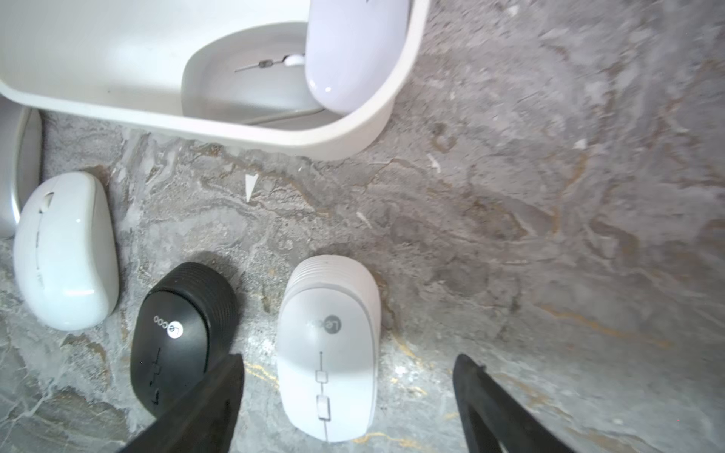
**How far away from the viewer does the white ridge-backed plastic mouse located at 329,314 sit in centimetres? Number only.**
13.6

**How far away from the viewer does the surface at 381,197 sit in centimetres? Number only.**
16.6

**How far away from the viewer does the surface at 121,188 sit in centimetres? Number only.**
20.1

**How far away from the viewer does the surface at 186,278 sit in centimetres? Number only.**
15.9

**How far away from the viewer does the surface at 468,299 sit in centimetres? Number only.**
15.3

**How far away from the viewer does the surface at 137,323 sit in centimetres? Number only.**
16.0

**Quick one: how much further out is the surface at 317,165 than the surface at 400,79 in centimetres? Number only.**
7.5

